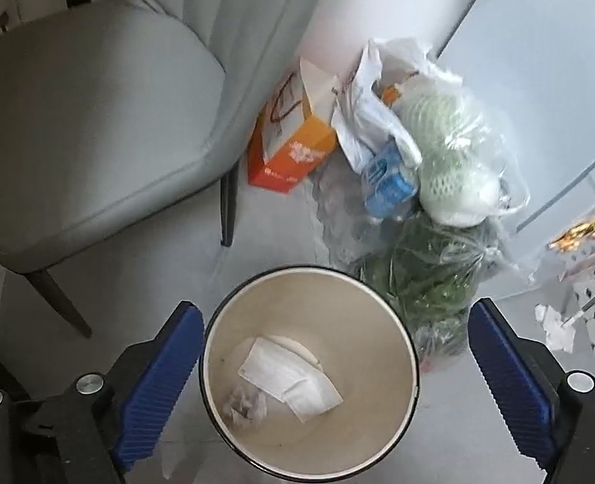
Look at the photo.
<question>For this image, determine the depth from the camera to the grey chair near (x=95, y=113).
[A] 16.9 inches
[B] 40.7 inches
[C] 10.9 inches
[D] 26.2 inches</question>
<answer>A</answer>
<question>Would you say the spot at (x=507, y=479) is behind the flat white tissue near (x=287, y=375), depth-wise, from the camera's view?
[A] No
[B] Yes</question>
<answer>B</answer>
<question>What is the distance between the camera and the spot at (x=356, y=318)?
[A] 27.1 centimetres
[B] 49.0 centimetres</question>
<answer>B</answer>
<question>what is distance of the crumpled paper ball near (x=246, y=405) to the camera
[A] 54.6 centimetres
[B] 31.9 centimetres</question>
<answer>A</answer>
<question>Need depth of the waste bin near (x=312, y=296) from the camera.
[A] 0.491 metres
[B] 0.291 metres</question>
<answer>A</answer>
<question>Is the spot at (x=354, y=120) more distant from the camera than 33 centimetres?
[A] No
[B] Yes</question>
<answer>B</answer>
